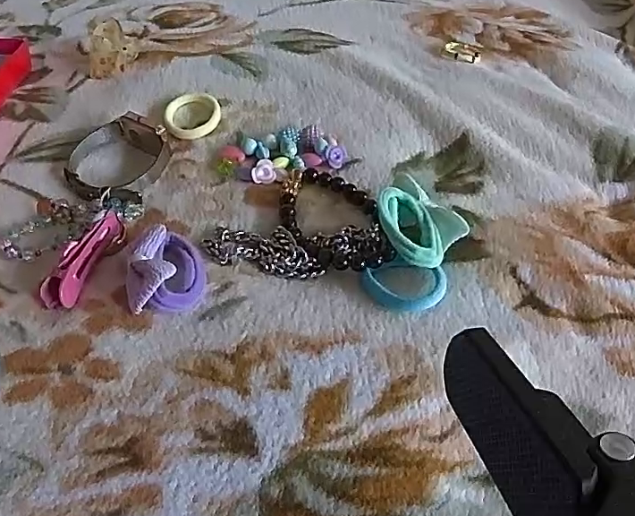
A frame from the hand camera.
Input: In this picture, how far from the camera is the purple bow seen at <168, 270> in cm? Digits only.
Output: 22.1
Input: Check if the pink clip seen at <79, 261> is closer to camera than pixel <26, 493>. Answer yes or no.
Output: no
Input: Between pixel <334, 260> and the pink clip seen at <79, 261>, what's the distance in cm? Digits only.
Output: 11.6
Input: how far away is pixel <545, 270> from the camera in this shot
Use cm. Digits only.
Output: 24.4
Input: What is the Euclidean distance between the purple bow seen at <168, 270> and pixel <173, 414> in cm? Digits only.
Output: 6.2
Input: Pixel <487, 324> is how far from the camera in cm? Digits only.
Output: 22.7
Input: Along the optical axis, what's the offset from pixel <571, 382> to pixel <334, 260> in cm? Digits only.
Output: 4.8
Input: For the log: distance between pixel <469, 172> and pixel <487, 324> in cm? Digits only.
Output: 10.6
